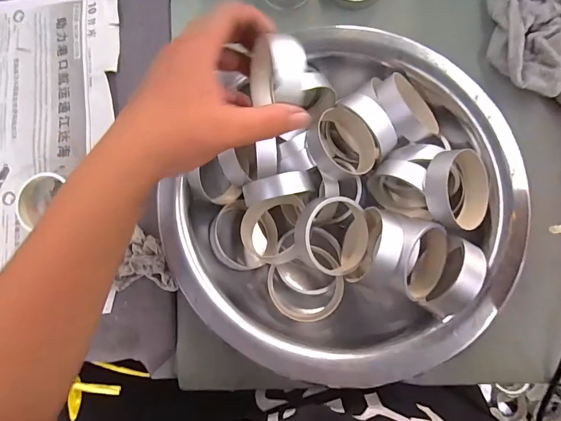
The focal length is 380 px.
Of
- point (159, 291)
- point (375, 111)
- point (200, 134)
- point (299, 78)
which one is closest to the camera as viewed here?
point (200, 134)

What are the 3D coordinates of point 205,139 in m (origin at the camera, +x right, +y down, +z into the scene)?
(-0.046, -0.043, 0.218)

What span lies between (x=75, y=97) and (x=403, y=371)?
0.425 meters

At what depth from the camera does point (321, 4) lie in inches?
16.42

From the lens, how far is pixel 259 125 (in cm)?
23.5

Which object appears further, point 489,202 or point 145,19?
point 145,19

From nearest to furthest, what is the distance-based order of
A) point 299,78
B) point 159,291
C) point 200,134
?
1. point 200,134
2. point 299,78
3. point 159,291

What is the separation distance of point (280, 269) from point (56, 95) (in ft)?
1.055

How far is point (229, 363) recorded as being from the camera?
387mm

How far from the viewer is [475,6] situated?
0.414 m

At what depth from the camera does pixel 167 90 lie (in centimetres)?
21.1

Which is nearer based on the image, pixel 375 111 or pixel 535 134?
pixel 375 111

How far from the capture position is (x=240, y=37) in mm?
277

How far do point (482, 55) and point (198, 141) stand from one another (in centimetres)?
34.6

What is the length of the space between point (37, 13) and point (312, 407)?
50.8 centimetres

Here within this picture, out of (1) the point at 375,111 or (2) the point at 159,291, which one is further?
(2) the point at 159,291

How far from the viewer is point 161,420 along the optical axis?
42.1 centimetres

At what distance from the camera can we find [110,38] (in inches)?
15.76

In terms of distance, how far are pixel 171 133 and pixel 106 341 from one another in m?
0.271

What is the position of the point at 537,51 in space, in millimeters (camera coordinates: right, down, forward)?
(251, -159, 388)

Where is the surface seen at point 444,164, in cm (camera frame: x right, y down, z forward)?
(12.8, -3.9, 31.3)

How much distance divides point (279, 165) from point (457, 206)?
16.2 cm

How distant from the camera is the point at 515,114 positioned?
0.417 m
